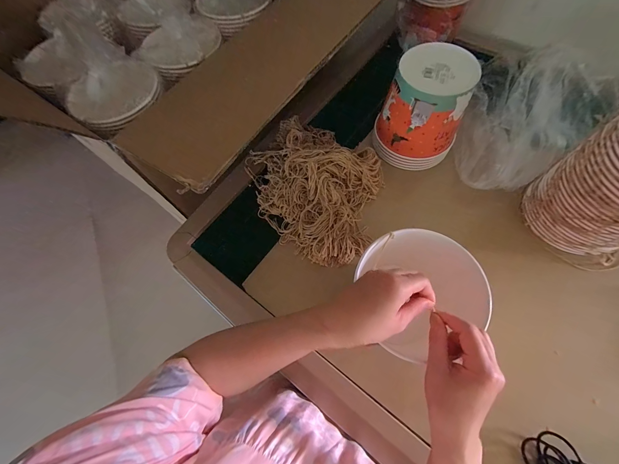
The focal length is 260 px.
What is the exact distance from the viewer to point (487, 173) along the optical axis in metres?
0.492

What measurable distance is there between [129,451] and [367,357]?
1.058ft

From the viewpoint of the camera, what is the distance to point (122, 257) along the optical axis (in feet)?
3.859

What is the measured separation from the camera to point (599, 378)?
0.385 m

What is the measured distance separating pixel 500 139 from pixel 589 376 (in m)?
0.416

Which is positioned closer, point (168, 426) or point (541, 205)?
point (168, 426)

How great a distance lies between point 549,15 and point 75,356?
170.7cm

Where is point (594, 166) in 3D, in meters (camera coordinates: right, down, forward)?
(0.395, -0.091, 0.366)

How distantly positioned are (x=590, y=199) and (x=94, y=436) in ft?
2.055

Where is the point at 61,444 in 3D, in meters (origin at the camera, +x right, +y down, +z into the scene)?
(-0.174, 0.149, 0.185)

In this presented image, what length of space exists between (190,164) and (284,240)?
0.951 ft

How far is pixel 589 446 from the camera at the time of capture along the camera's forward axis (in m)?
0.361

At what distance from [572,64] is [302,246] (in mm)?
605

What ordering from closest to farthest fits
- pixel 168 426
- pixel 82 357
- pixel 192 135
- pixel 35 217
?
pixel 168 426 → pixel 192 135 → pixel 35 217 → pixel 82 357

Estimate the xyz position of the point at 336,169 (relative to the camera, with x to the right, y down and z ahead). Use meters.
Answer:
(0.048, -0.112, 0.472)

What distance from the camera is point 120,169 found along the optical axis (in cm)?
73.6

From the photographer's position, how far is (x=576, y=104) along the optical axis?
1.726 feet

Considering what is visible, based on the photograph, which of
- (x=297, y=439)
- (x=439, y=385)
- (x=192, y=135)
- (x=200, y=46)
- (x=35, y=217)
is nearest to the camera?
(x=439, y=385)

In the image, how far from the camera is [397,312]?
10.68 inches

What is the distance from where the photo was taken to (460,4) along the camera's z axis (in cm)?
55.7

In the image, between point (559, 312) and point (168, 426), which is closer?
point (168, 426)

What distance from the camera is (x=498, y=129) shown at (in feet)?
1.679
